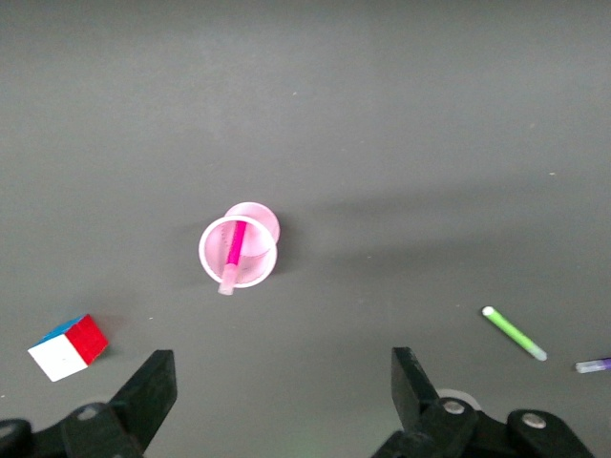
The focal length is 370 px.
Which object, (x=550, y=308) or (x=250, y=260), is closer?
(x=250, y=260)

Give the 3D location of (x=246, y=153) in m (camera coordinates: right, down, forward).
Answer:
(-0.083, -0.108, 0.498)

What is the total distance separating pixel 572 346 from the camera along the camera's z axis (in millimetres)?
583

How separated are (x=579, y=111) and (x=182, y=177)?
0.538 metres

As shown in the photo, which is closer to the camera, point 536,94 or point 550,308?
point 536,94

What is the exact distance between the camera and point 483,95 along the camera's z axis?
0.478 meters

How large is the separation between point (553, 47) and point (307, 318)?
489 millimetres

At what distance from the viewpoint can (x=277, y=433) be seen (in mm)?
629

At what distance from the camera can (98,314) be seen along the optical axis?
1.859 feet

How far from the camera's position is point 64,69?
0.469 m

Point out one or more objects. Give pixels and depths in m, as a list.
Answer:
- colour cube (69, 347): 0.517 m
- cup (255, 270): 0.475 m
- marker (232, 253): 0.454 m

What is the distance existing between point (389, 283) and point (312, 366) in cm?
18.4

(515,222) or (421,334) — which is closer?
(515,222)

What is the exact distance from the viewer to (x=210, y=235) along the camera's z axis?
1.438ft

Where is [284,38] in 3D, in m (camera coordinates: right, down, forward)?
(-0.029, -0.243, 0.459)

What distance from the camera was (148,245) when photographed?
535 millimetres

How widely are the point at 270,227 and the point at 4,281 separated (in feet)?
1.384

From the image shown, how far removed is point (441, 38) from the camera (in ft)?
1.506
